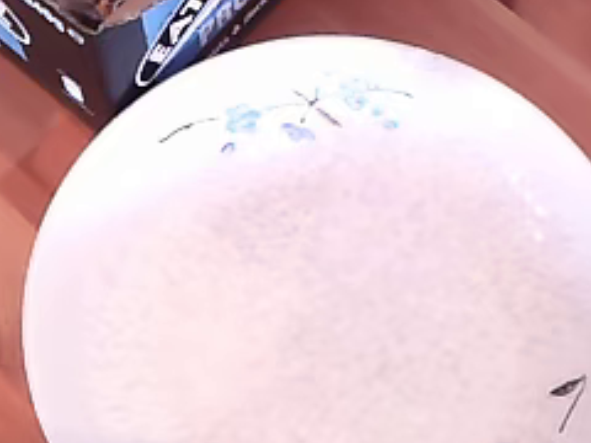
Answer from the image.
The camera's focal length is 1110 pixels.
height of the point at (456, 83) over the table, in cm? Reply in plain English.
Its height is 3.5 centimetres.
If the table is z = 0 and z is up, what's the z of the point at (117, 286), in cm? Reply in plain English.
Its height is 1.5 centimetres.
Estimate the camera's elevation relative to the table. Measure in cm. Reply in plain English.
It's 37.4 centimetres up.
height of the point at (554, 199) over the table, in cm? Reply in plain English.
Its height is 2.7 centimetres.
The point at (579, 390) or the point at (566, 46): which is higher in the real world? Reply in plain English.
It's the point at (579, 390).
